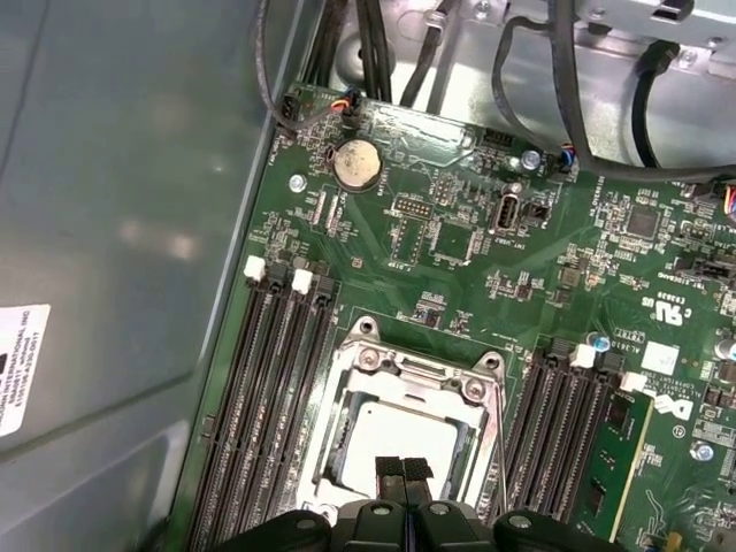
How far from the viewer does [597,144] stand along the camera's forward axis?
0.666ft

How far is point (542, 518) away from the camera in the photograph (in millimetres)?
96

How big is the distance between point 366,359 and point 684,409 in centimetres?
13.5

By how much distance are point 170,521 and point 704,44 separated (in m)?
0.263

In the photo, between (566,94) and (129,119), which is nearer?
(129,119)

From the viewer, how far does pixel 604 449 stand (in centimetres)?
17.8

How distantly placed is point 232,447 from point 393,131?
15.5 cm

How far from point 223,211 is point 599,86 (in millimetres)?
174

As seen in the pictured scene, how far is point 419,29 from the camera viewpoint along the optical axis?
0.212 m

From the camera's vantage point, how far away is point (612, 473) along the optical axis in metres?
0.168

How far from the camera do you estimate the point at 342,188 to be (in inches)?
7.83

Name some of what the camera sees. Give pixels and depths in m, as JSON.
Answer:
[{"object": "green motherboard", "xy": [460, 246], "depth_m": 0.195}, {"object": "cpu cover", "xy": [416, 366], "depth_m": 0.190}]

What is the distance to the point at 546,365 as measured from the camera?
0.181 m

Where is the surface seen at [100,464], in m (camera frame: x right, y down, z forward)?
(-0.084, 0.057, 0.142)

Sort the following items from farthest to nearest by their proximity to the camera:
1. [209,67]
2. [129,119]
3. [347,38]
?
[347,38] → [209,67] → [129,119]

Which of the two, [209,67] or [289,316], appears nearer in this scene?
[209,67]

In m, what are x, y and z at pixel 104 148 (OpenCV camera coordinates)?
(-0.061, -0.031, 0.105)

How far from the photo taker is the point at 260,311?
199 mm
